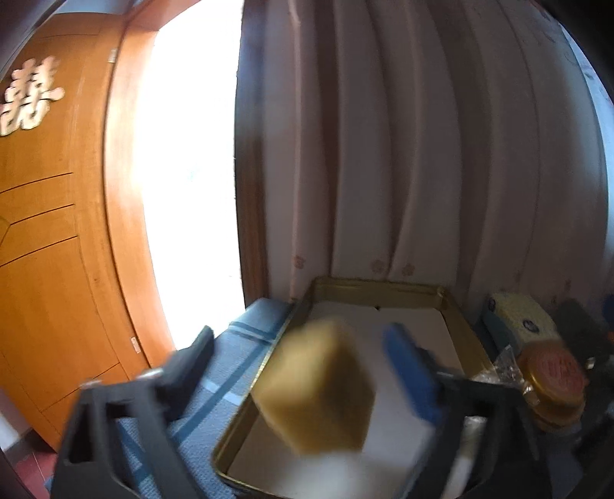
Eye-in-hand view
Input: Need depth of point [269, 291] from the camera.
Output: 0.420 m
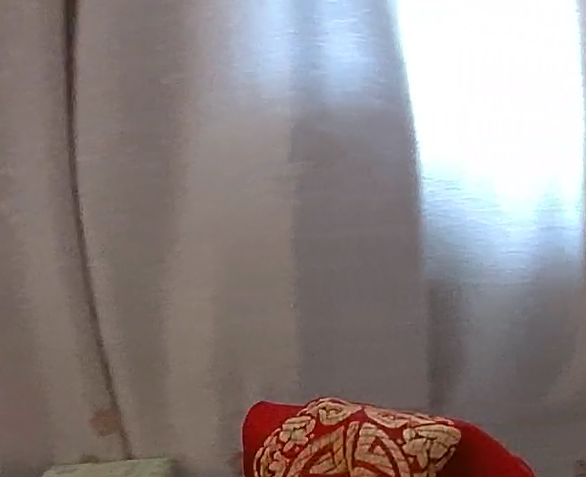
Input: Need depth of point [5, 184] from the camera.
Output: 0.304 m
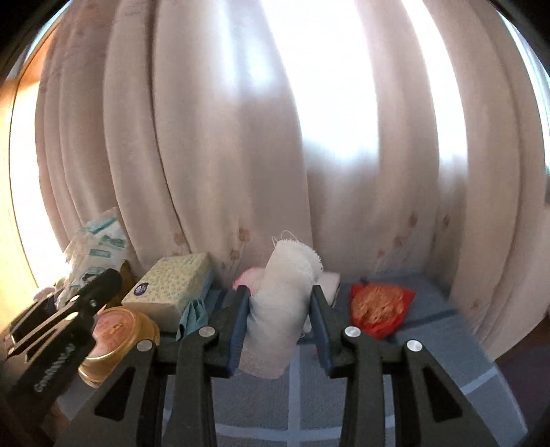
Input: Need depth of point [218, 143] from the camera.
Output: 0.224 m
